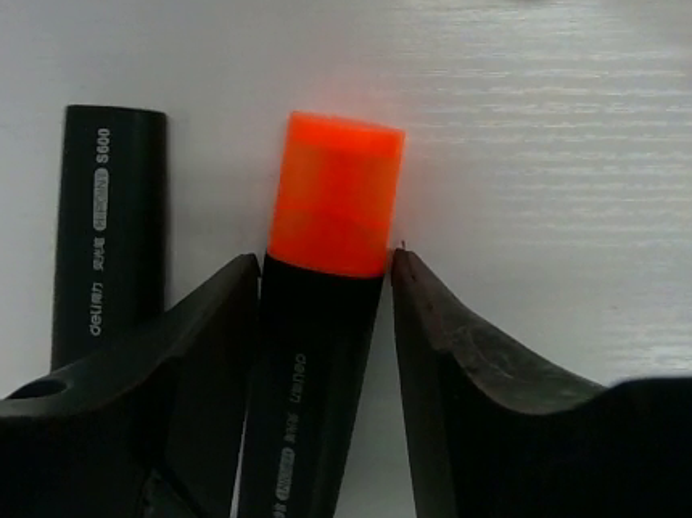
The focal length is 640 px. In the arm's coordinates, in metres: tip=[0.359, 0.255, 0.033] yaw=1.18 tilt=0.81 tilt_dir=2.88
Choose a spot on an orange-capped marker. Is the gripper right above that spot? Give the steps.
Orange-capped marker: at (337, 192)
Where the gripper would land: (325, 270)
Offset right in the picture ≈ 0.006 m
Offset up in the picture ≈ 0.020 m
Picture right, in the arm's axes = (cos(yaw), sin(yaw)) = (cos(1.18), sin(1.18)) = (0.381, 0.925)
Picture up, in the arm's axes = (-sin(yaw), cos(yaw)) = (-0.925, 0.381)
Move = offset right × picture right + offset up × picture up = 0.006 × (0.381, 0.925) + 0.020 × (-0.925, 0.381) = (-0.016, 0.013) m
New position = tip + move = (0.359, 0.255) + (-0.016, 0.013) = (0.343, 0.268) m
Length of the move = √((-0.016)² + 0.013²) = 0.021 m
Lined up (within 0.02 m)? 0.021 ≥ 0.02, so no
